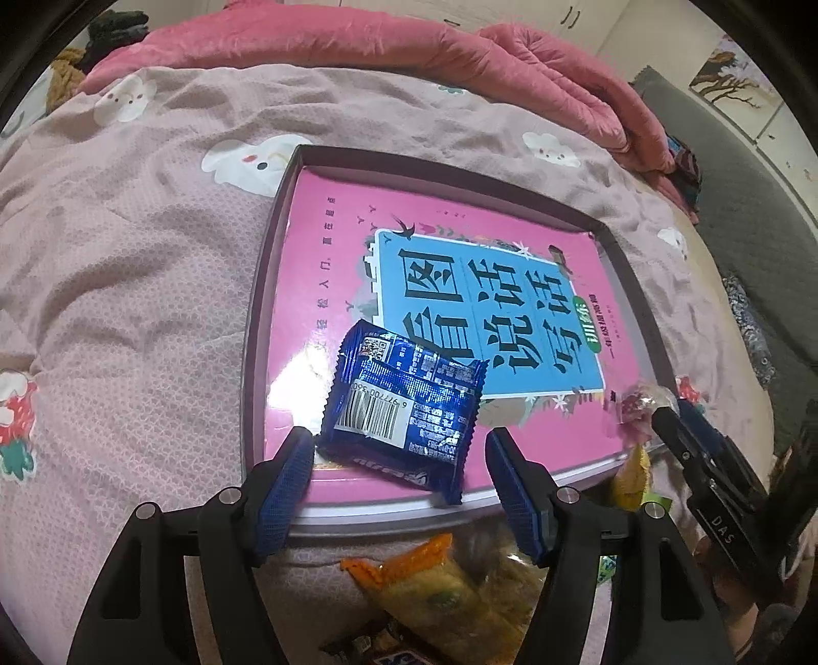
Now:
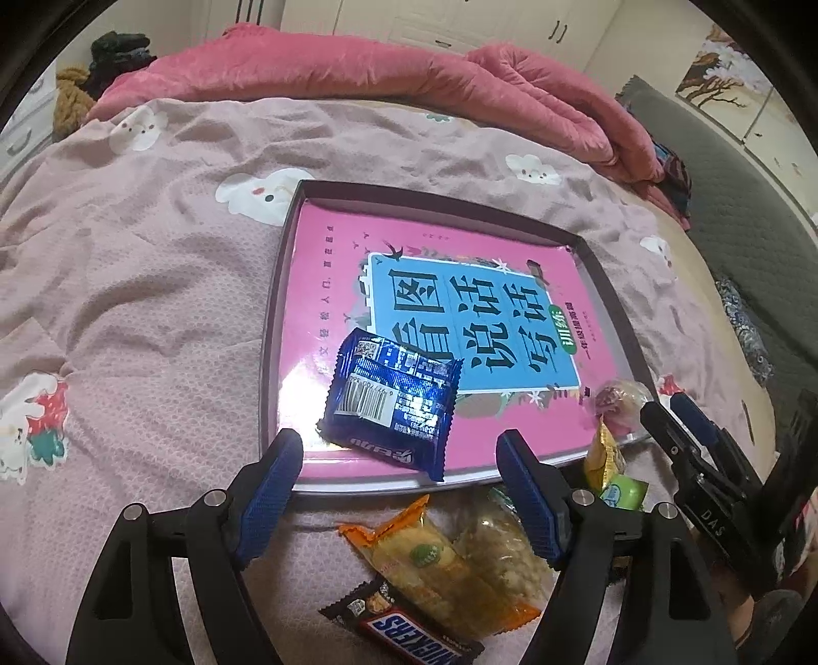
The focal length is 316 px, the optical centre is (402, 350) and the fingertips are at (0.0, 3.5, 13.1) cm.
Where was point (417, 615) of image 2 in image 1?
[429, 652]
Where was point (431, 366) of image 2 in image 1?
[452, 370]
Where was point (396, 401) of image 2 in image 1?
[411, 414]
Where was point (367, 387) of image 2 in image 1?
[376, 397]
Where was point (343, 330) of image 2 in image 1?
[345, 321]
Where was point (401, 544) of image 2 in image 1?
[416, 588]
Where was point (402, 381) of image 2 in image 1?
[418, 388]
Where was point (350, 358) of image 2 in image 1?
[354, 358]
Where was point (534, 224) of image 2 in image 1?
[556, 206]
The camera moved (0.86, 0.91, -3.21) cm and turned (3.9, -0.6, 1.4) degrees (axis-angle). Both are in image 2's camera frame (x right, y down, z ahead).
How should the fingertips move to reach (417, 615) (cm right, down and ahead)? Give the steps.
Match in image 1: (429, 652)
Lens distortion: too large to triangulate
Depth by eye ≈ 11.5 cm
Right of the camera ≈ 0.7 cm
Down from the camera ≈ 13.1 cm
From the fingertips = (right, down, depth) − fingertips = (0.7, 13.1, 11.5) − (0.0, 3.5, 13.1) = (0.7, 9.6, -1.6) cm
Between the fingers? no
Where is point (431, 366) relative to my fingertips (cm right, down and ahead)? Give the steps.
Match in image 1: (452, 370)
Lens distortion: small
Corrected for the turn = (452, 370) rotated by (-3.9, 0.6, -1.4) degrees = (456, 390)
Parallax in x = 456 − 431 = 25 px
Pixels from centre = 456 − 402 = 54 px
Depth = (focal length × move right − pixels from centre × move ahead) / parallax = (316 × 0.86 − 54 × (-3.21)) / 25 = (271.76 − (-173.34)) / 25 = 445.1 / 25 = 17.8 cm
Right of the camera = (x − centre x) × depth / focal length = (431 − 402) × 17.8 / 316 = 1.6 cm
Down from the camera = (y − centre y) × depth / focal length = (366 − 350) × 17.8 / 316 = 0.9 cm
From the fingertips = (right, down, depth) − fingertips = (1.6, 0.9, 17.8) − (0.0, 3.5, 13.1) = (1.6, -2.6, 4.7) cm
Between the fingers? no
